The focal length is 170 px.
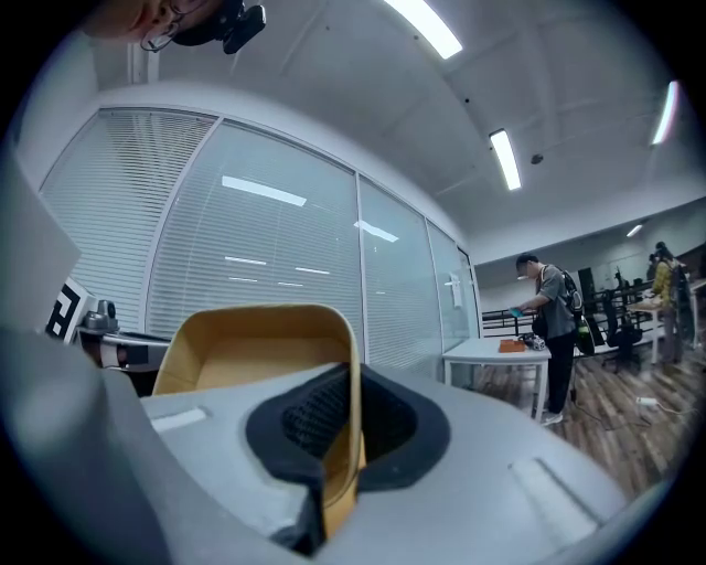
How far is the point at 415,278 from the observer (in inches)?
59.52

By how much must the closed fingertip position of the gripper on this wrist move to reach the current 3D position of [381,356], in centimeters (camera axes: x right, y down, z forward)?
(18.8, 46.1, 94.8)

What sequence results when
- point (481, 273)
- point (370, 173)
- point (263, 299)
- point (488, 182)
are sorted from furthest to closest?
point (481, 273), point (488, 182), point (370, 173), point (263, 299)

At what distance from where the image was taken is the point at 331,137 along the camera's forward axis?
1.250 meters

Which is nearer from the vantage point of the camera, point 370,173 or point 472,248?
point 370,173

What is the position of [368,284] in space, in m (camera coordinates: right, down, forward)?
(0.099, 0.023, 1.116)

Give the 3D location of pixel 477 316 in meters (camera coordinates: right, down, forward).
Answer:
(2.503, 0.724, 2.907)

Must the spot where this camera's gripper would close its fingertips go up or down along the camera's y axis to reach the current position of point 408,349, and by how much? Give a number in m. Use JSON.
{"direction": "down", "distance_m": 0.500}

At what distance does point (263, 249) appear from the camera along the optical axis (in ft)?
2.451

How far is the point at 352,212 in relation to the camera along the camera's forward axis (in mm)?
1171

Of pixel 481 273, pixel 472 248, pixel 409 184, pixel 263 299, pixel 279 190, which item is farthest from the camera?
pixel 481 273

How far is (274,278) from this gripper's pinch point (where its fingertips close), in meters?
0.756

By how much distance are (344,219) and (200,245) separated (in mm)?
862

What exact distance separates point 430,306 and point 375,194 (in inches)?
47.78

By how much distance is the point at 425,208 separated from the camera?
2.095 m

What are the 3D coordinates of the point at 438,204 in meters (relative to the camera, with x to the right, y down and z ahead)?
(1.441, -1.302, 2.529)

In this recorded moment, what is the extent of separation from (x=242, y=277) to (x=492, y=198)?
448.9cm

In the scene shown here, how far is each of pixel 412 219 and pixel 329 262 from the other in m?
1.260

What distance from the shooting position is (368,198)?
1.344 metres

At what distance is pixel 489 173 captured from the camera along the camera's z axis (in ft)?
7.659

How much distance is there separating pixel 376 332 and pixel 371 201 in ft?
3.504

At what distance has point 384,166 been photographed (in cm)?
168.4

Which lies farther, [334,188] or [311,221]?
[334,188]

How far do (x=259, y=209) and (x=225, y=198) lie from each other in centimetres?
18.7

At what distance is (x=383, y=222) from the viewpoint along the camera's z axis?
138.2 cm

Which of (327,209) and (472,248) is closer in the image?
(327,209)

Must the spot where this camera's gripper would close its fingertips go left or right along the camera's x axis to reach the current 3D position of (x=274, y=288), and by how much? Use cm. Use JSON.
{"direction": "left", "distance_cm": 37.5}
